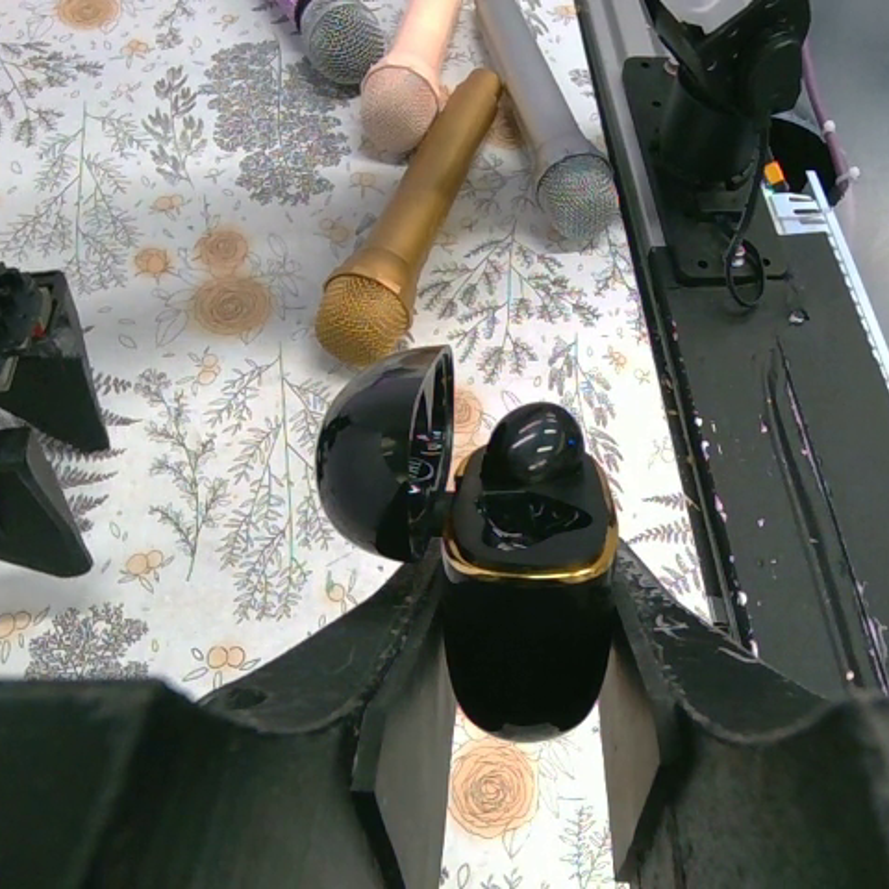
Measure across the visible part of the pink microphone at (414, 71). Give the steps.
Actual span ≈ 4.1 cm
Edge pixels: (385, 54), (445, 90)
Apparent span = √((445 - 385)² + (90 - 54)²) = 70 px
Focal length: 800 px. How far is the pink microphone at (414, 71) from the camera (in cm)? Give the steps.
Depth = focal length · actual span / apparent span = 800 · 4.1 / 70 = 46.9 cm
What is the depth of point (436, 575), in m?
0.108
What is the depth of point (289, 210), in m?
0.479
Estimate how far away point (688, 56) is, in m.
0.414
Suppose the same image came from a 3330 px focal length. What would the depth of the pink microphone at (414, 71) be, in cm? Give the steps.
Depth = focal length · actual span / apparent span = 3330 · 4.1 / 70 = 195.0 cm
